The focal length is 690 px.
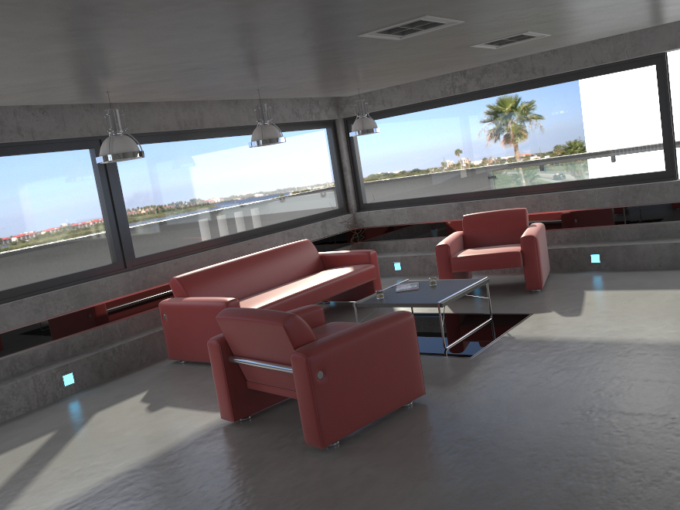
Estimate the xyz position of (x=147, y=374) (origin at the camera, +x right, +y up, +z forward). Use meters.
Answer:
(-1.93, -1.20, 6.89)

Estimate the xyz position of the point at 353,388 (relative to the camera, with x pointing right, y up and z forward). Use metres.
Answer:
(0.09, -0.87, 4.45)

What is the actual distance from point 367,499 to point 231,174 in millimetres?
6075

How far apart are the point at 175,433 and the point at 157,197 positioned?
145 inches

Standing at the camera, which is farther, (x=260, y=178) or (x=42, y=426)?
(x=260, y=178)

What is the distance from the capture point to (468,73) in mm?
9270

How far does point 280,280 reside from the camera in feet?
26.7

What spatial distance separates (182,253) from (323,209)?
2874mm

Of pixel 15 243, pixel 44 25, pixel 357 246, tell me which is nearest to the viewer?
pixel 44 25

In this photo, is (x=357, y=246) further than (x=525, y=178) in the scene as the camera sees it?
Yes

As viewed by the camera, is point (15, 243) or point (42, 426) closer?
point (42, 426)

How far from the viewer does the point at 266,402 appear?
5216mm

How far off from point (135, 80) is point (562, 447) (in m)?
3.99

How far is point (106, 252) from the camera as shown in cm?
749

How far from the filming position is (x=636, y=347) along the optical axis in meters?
5.37

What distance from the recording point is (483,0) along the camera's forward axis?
4292 millimetres

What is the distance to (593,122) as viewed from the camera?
8.62m

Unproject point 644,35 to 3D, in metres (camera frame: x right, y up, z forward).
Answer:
(3.52, 2.55, 7.91)

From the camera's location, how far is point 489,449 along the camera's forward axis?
13.2 feet

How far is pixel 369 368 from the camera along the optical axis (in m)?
4.56

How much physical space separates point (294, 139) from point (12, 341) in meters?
4.98

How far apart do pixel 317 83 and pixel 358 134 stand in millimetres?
1209

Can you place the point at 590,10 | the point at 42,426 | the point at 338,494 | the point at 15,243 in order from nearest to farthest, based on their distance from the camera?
1. the point at 338,494
2. the point at 590,10
3. the point at 42,426
4. the point at 15,243
